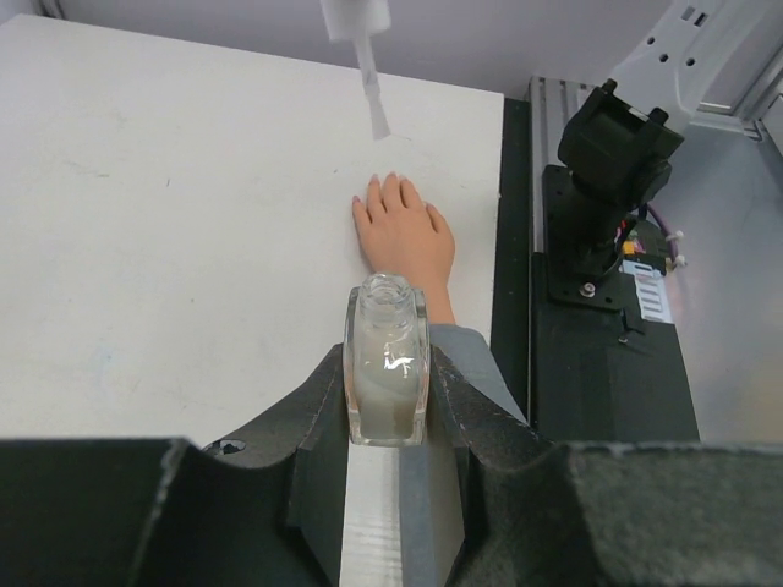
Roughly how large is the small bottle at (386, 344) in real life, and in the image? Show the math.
Real size ≈ 4.5 cm
Opposite edges: (386, 275), (386, 445)
Apparent size = 445 − 275 = 170 px
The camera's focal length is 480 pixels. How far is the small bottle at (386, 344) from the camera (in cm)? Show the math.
Distance = focal length × real size ÷ apparent size = 480 × 4.5 ÷ 170 = 12.7 cm
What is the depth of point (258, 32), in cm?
68.6
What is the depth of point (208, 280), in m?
0.424
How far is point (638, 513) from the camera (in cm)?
3.1
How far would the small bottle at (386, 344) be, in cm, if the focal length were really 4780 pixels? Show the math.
Distance = focal length × real size ÷ apparent size = 4780 × 4.5 ÷ 170 = 126.5 cm
